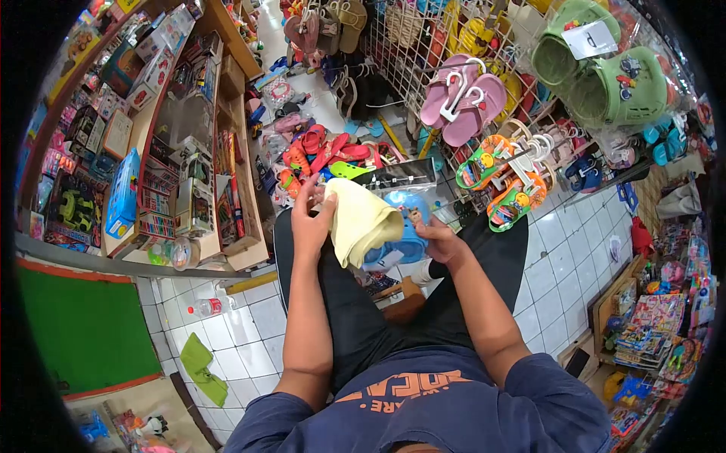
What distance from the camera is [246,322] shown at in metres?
1.009

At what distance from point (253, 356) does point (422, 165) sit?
124.6cm

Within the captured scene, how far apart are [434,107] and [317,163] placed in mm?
622

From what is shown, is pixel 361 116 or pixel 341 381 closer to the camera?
pixel 341 381

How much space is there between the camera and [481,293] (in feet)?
1.233

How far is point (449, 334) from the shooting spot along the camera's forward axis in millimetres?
420

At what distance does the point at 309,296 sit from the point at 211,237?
0.404 metres

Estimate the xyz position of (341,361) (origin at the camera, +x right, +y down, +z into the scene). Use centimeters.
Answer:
(-6.0, 27.7, 39.9)

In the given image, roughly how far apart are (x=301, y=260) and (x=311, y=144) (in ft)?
2.480

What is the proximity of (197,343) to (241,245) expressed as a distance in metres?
0.748

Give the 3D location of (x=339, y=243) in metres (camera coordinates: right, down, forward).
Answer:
(-0.055, 0.036, 0.393)

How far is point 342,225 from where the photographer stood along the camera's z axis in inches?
15.87

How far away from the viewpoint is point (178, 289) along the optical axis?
103.5 centimetres

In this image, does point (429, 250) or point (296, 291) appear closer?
point (296, 291)

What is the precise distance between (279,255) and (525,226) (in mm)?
605

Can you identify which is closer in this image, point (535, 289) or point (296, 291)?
point (296, 291)

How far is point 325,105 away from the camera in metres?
1.220

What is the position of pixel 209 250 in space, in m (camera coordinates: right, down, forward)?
(-0.476, 0.083, 0.557)

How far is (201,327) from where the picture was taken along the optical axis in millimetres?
999

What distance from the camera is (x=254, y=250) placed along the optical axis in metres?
0.858

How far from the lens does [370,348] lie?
0.417 m
